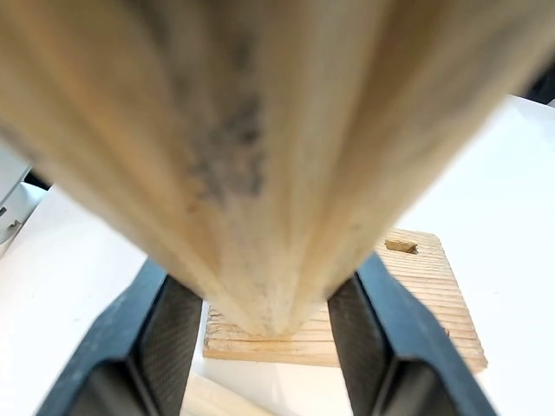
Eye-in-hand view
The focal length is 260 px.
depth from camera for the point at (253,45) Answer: It's 3.3 cm away.
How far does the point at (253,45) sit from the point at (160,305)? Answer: I get 5.7 cm.
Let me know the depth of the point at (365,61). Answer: The point at (365,61) sits about 3.4 cm away.
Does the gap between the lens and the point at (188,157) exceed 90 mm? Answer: No
